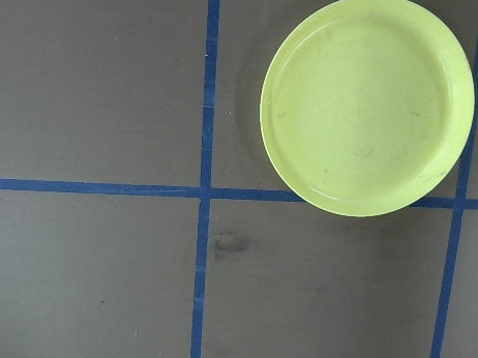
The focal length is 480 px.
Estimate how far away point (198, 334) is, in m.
0.471
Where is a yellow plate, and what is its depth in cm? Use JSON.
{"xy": [368, 103], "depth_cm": 42.9}
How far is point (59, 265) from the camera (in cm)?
45.5
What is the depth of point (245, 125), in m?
0.433
